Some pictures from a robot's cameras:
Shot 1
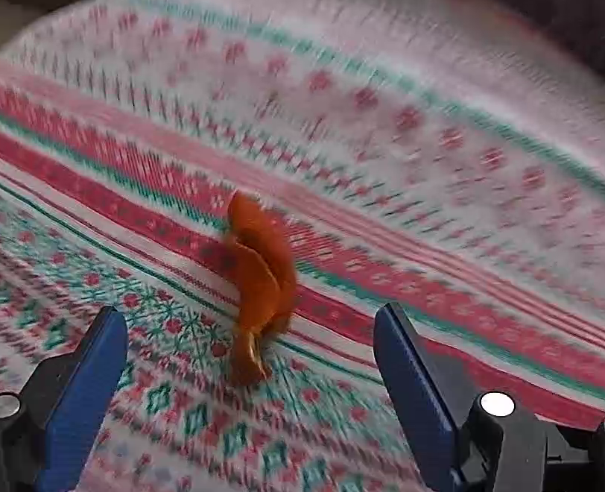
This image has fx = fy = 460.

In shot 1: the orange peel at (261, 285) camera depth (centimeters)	19.5
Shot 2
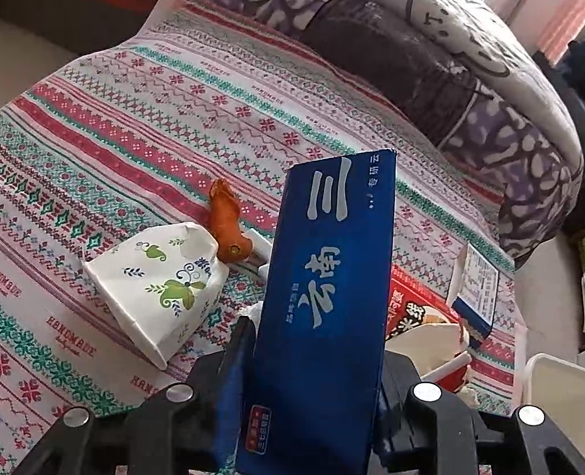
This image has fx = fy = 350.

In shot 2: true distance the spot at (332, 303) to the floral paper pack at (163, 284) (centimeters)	13.9
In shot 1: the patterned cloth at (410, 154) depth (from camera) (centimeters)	24.9
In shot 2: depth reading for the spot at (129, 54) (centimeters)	33.8
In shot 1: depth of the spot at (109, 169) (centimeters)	22.1
